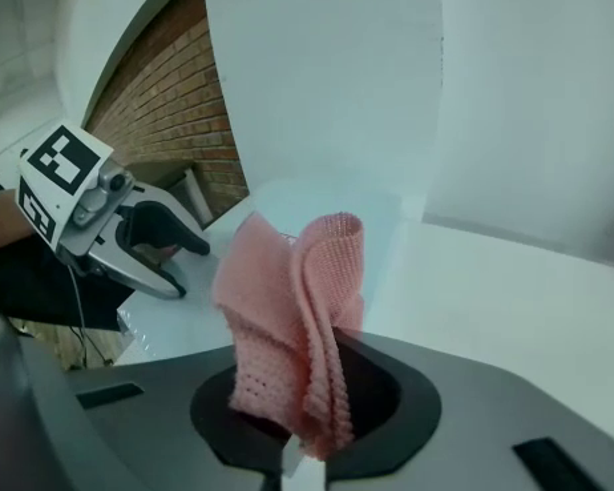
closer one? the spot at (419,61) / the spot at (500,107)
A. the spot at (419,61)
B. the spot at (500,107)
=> A
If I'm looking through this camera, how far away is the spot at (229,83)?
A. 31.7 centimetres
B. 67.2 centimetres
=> A
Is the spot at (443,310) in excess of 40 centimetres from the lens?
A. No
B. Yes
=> A
